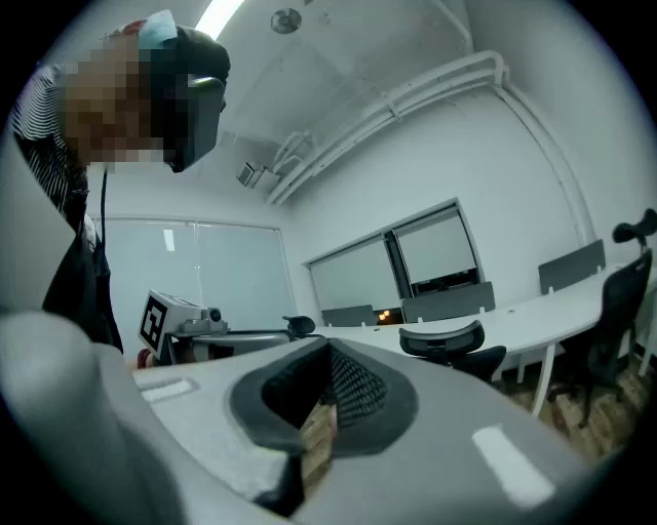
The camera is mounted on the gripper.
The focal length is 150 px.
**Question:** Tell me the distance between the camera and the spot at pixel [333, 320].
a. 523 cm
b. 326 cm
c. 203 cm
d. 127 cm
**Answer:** c. 203 cm

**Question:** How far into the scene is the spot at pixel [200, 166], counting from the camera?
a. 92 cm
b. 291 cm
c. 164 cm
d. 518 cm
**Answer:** c. 164 cm

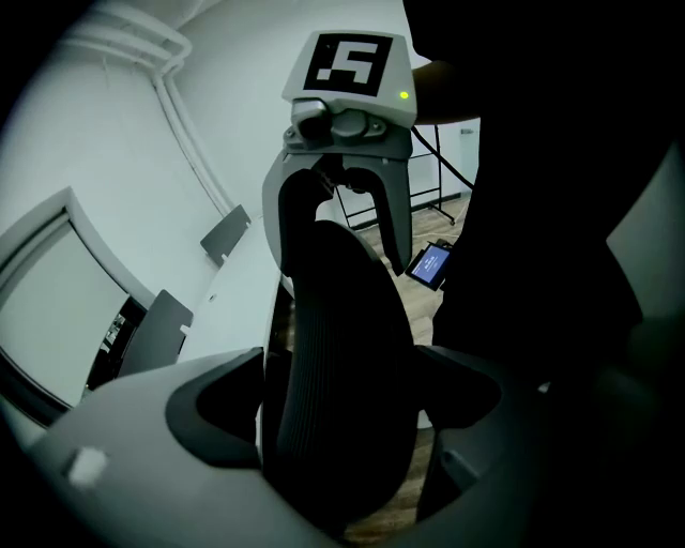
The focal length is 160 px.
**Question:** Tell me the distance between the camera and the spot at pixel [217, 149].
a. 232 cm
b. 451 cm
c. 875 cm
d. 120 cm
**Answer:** d. 120 cm

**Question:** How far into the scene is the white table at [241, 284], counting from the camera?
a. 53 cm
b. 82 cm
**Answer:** b. 82 cm

